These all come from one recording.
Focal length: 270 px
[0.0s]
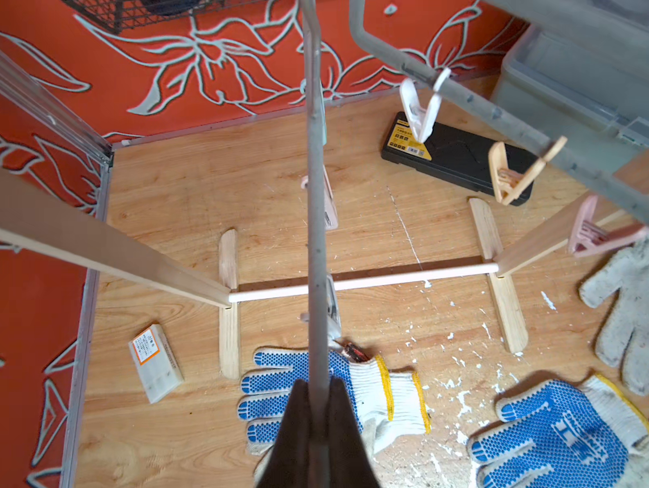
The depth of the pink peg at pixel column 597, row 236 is 21 centimeters.
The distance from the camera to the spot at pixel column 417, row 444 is 38 centimeters.
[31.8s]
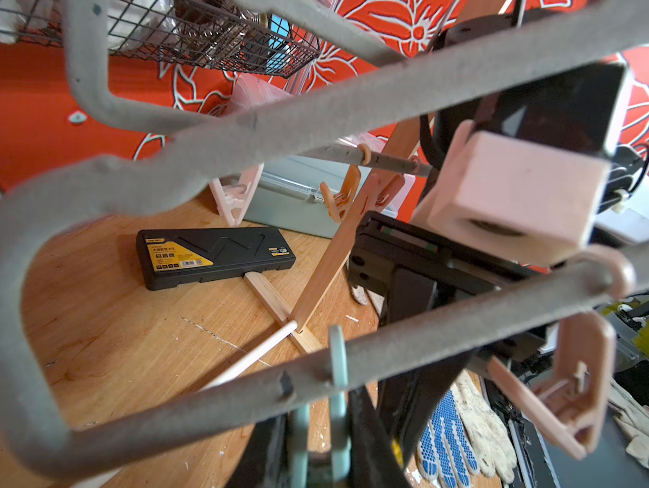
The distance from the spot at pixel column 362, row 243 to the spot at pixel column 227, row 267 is 33 centimeters.
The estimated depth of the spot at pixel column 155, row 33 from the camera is 19 centimeters.
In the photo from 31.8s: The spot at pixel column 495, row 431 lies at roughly 49 centimeters from the camera.
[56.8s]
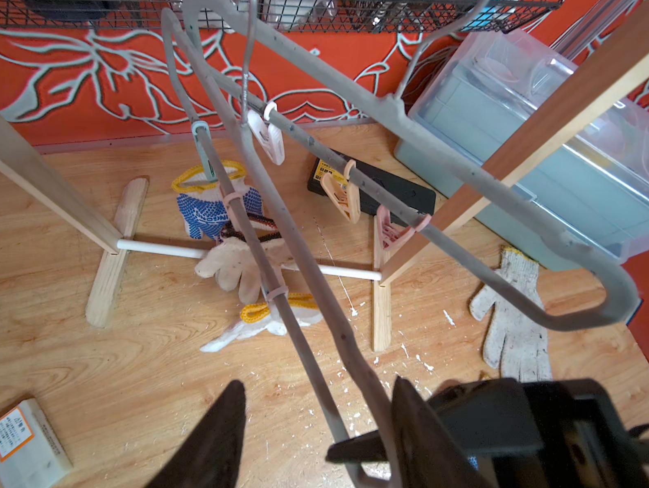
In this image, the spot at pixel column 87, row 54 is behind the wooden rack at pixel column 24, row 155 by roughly 14 centimeters.
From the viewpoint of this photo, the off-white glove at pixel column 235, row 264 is 44 centimeters away.
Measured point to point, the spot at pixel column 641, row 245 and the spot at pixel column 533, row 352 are 22 centimeters apart.
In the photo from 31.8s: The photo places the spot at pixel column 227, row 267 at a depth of 43 centimeters.
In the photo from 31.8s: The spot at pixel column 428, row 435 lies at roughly 42 centimeters from the camera.
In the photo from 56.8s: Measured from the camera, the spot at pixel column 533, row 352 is 50 centimeters away.
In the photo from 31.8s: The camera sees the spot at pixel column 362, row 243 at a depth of 14 centimeters.
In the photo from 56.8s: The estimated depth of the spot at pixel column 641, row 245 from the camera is 44 centimeters.
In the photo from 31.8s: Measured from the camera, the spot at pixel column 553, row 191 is 6 centimeters away.
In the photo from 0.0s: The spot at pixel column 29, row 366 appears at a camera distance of 42 centimeters.
